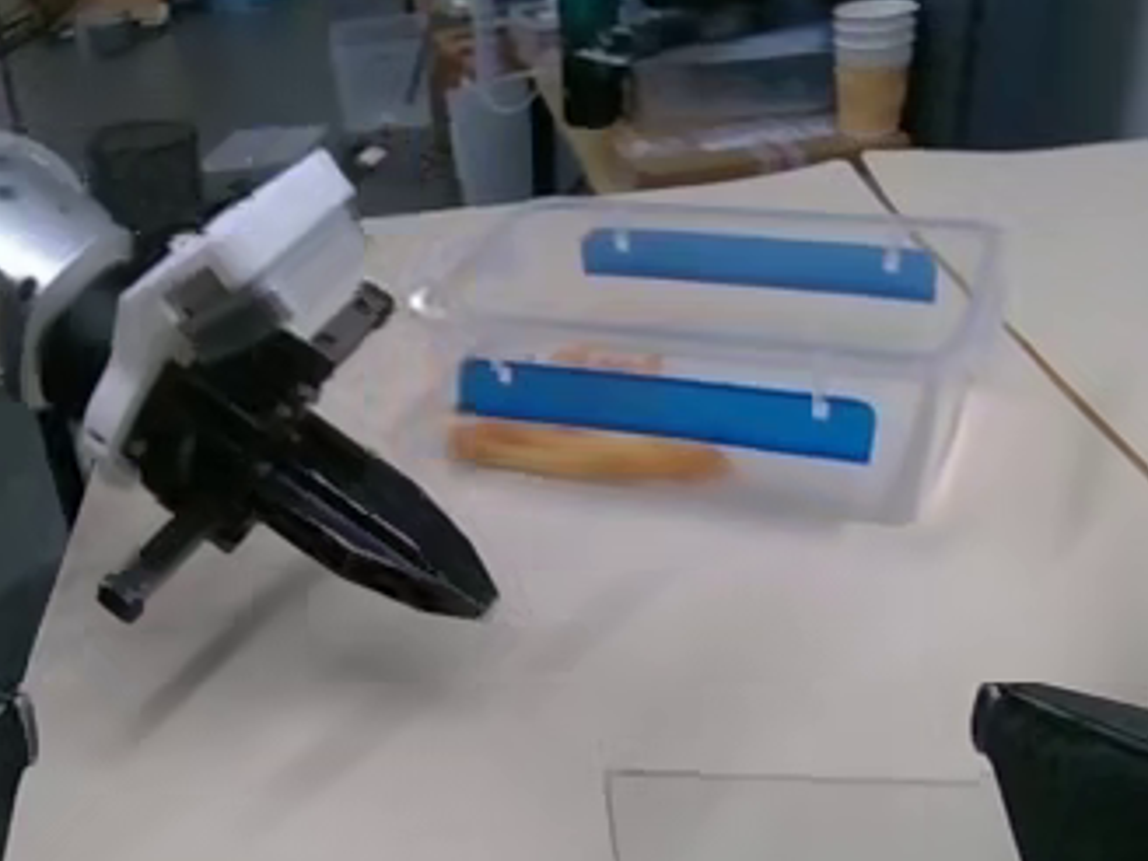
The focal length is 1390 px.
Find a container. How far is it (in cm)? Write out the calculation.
Pixel: (782, 362)
Opposite edges: (450, 343), (974, 375)
Size in pixels = sqrt((974 - 450)**2 + (375 - 343)**2) = 525 px
Actual size ~ 17.1 cm
Distance from the camera = focal length * actual size / size in pixels = 1390 * 17.1 / 525 = 45.3 cm
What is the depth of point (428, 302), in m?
0.495
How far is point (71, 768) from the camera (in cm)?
39.2
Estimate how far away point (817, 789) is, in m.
0.359
